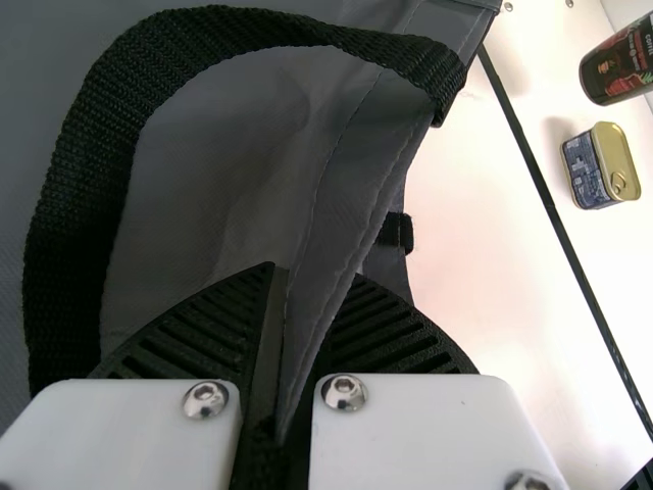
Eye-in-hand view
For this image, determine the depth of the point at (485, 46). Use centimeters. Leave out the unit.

48.6

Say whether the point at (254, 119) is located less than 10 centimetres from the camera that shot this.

no

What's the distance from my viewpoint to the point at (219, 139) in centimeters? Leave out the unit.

23.3

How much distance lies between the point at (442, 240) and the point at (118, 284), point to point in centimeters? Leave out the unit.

29.8

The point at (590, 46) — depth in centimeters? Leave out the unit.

57.4

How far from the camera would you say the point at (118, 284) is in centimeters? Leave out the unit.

19.9

